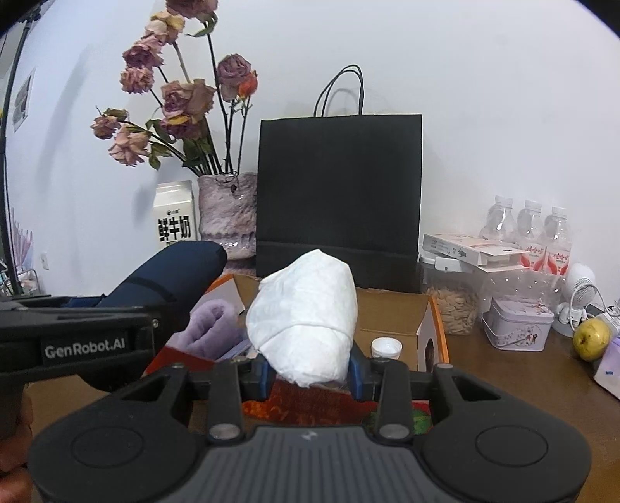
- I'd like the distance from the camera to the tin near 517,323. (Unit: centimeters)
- Roughly 34 cm.
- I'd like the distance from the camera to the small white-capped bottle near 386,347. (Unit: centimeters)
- Roughly 36 cm.
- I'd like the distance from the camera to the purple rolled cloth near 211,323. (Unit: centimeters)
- Roughly 34 cm.
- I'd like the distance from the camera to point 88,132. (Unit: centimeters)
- Roughly 66 cm.
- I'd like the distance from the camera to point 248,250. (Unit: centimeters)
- Roughly 47 cm.
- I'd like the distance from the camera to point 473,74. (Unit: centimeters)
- Roughly 36 cm.
